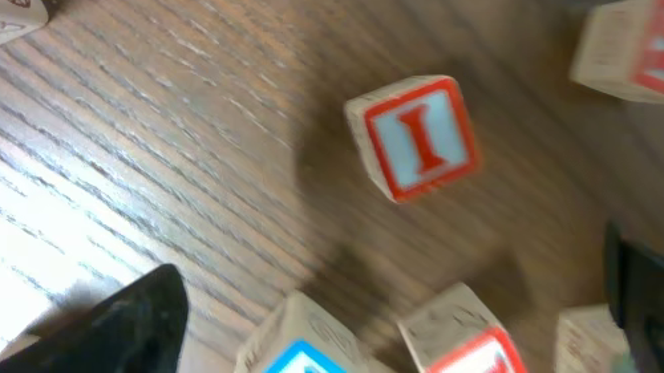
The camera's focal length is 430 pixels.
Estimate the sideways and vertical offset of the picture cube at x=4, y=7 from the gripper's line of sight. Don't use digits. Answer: ninety-five millimetres to the left / fifty-five millimetres up
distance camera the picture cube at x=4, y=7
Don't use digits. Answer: one hundred six millimetres
